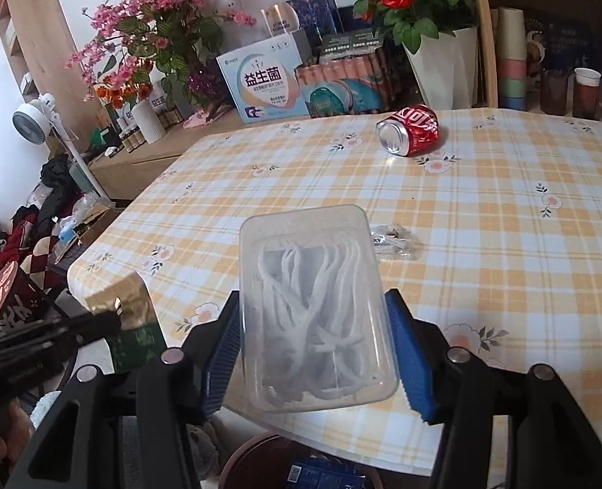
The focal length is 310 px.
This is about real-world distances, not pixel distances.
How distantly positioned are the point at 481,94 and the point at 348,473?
0.836 metres

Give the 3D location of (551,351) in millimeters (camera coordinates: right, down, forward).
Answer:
(207, 95, 179)

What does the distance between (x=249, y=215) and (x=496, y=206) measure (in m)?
0.345

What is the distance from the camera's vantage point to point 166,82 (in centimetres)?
104.0

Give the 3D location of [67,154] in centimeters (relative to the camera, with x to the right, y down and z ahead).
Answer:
(-151.5, -53.9, 147.4)

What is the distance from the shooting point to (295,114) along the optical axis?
2.599 feet

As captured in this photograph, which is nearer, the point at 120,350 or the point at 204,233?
the point at 120,350

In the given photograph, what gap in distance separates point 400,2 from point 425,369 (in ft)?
1.746

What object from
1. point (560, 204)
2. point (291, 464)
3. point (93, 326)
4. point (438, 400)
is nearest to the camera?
point (438, 400)

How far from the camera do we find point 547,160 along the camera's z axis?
32.9 centimetres

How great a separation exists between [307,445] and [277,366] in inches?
7.15

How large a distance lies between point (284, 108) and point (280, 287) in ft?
2.586

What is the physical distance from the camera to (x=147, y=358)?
0.197m

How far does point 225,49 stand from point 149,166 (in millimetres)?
573

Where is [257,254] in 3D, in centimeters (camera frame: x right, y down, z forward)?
(-1.8, 0.4, 12.2)

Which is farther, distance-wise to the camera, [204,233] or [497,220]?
[204,233]

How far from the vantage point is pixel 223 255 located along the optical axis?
40.6cm

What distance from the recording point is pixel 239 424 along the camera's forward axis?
695 mm

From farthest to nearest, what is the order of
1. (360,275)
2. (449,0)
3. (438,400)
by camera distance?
1. (449,0)
2. (360,275)
3. (438,400)

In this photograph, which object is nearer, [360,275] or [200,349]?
[200,349]

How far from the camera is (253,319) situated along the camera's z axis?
0.108 meters

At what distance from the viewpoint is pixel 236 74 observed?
0.769 m

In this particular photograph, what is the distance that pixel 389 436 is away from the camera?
0.635 feet
